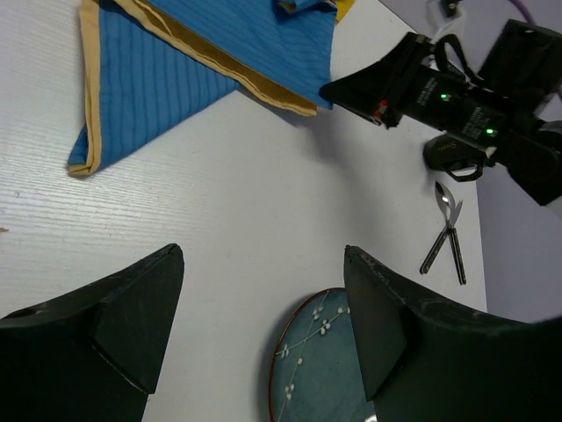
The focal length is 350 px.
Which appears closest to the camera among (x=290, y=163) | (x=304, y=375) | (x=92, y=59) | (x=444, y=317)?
(x=444, y=317)

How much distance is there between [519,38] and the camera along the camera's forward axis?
310mm

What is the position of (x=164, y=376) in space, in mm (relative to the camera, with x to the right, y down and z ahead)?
(-103, 152, 320)

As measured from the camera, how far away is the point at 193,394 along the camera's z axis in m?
0.334

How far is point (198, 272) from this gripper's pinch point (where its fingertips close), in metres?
0.222

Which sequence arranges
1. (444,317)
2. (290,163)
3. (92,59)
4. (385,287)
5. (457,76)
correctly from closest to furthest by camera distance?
(444,317)
(385,287)
(92,59)
(457,76)
(290,163)

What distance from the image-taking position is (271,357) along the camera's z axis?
394 mm

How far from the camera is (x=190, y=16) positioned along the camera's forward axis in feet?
1.256

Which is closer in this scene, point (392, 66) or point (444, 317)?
point (444, 317)

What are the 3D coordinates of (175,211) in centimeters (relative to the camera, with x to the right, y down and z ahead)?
(-10.0, -0.3, 34.7)

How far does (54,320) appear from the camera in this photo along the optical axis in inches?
2.67

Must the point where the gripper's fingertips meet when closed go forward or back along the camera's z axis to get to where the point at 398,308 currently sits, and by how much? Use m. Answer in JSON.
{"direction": "back", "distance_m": 0.068}

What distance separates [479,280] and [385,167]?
372 mm

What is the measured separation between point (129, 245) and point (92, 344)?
25.6 centimetres

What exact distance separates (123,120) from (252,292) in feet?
0.727

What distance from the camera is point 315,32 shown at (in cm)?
49.3

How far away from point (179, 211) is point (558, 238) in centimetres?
77.6

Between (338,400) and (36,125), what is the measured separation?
447 millimetres

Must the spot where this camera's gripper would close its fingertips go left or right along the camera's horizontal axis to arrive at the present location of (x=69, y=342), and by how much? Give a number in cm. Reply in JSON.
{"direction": "left", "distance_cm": 3.6}

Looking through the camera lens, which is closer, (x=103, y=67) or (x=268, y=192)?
(x=103, y=67)

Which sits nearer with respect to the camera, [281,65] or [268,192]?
[268,192]

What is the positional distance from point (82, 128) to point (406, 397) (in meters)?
0.325

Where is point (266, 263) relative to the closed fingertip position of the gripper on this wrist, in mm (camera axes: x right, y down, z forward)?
(-4, 41, 257)

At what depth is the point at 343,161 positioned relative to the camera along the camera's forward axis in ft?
1.685

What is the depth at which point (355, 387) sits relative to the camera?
0.461 meters

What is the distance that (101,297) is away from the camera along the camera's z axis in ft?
0.286

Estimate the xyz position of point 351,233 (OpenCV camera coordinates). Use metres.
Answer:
(0.113, 0.028, 0.504)
